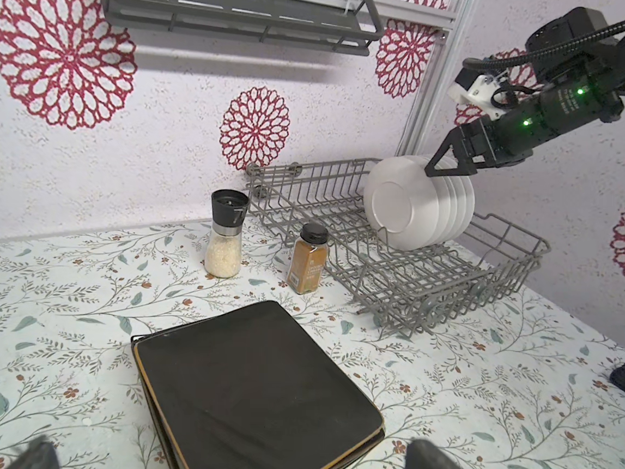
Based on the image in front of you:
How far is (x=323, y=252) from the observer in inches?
23.71

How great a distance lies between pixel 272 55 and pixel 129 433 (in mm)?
672

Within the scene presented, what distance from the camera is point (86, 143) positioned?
1.948 feet

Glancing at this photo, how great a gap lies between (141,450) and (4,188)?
49.6 cm

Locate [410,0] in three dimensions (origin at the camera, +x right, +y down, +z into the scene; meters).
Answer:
(0.198, -0.474, 0.879)

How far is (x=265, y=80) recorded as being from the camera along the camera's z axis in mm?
759

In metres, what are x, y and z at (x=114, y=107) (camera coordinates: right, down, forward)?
(-0.351, -0.212, 0.599)

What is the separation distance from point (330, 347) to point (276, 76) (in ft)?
1.719

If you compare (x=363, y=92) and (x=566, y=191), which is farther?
(x=363, y=92)

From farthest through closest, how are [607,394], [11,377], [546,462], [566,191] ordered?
[566,191] > [607,394] > [546,462] > [11,377]

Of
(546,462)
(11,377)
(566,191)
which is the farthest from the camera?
(566,191)

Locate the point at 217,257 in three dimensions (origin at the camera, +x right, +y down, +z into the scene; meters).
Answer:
(-0.163, 0.035, 0.589)

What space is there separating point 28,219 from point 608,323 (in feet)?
3.561

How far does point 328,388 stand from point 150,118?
21.18 inches

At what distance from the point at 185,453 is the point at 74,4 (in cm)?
60.2

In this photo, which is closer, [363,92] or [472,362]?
[472,362]

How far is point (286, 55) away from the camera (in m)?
0.763

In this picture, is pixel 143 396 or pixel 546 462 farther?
pixel 546 462

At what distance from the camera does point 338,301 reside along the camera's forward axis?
0.635 m

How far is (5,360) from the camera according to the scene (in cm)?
36.6

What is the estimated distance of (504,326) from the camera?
0.692 metres

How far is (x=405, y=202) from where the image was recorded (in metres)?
0.779

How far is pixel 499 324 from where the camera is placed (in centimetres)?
69.7
